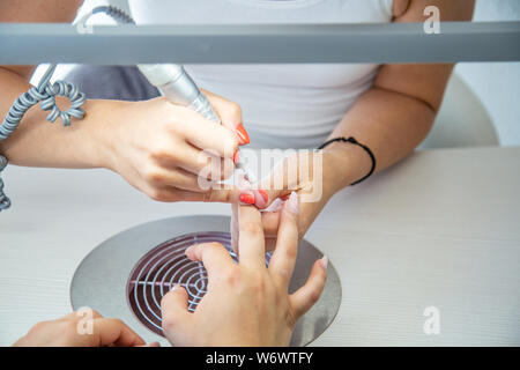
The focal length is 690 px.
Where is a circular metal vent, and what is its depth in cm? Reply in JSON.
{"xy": [165, 266], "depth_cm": 69.0}
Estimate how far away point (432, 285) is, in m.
0.67
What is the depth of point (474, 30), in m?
0.46
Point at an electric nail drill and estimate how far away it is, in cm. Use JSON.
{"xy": [185, 95], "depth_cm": 56.3}
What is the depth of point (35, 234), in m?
0.72
